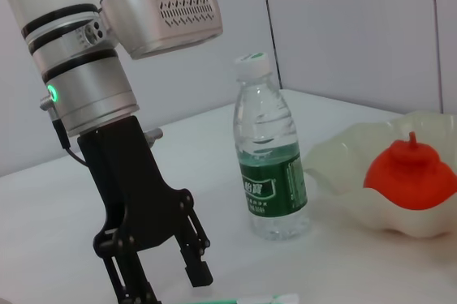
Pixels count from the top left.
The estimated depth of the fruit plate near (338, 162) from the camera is 20.9 in.
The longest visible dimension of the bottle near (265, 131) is 7.0 in.
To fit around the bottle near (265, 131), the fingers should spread 2.2 in.
